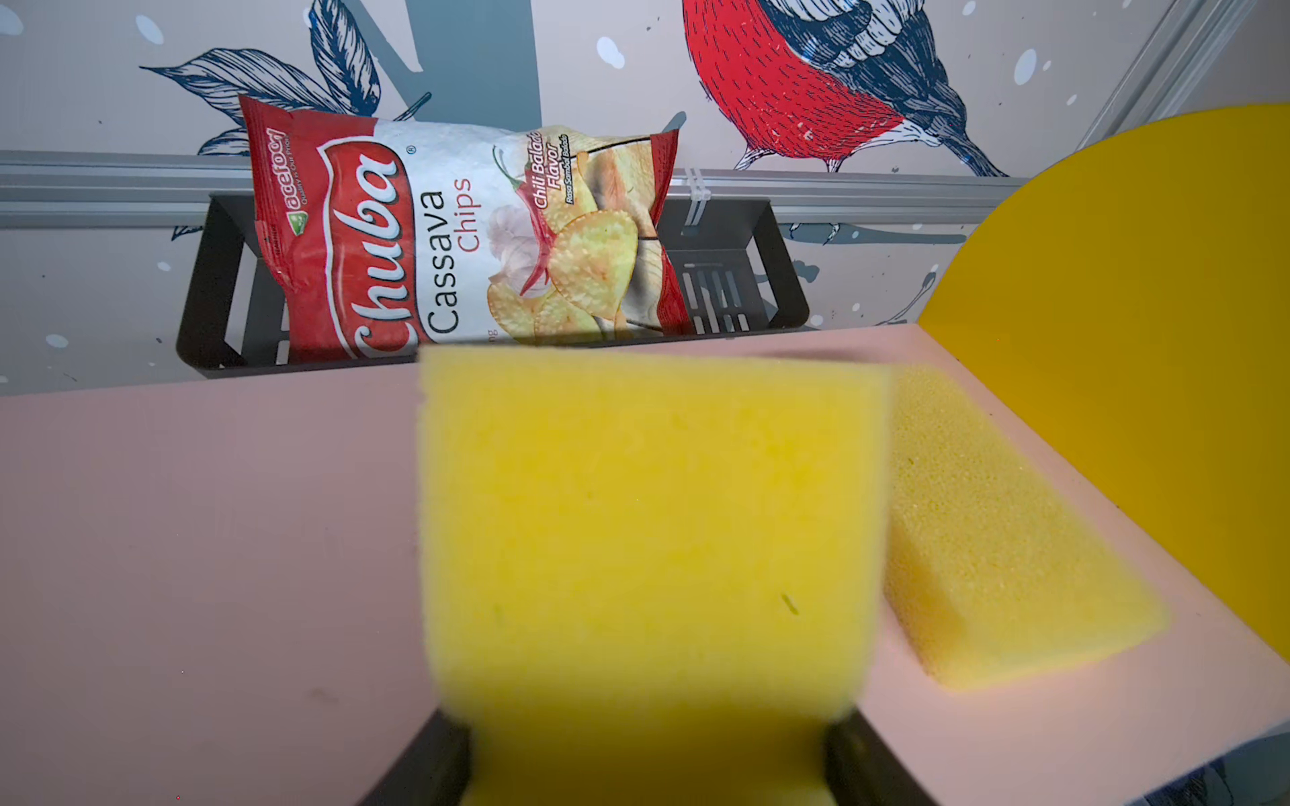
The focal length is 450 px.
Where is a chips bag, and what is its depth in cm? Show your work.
Pixel: (432, 230)
Opposite edges: (257, 230), (663, 202)
Apparent size = √((663 - 257)² + (230 - 202)²) = 407 px
True size ≈ 25.7 cm
Distance from the camera = focal length · true size / apparent size = 450 · 25.7 / 407 = 28.4 cm
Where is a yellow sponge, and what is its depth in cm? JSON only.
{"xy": [1014, 597], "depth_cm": 13.1}
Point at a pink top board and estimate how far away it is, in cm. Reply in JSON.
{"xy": [212, 664], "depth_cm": 12.1}
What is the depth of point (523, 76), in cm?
34.7
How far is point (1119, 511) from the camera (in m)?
0.197
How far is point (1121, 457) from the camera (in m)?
0.195
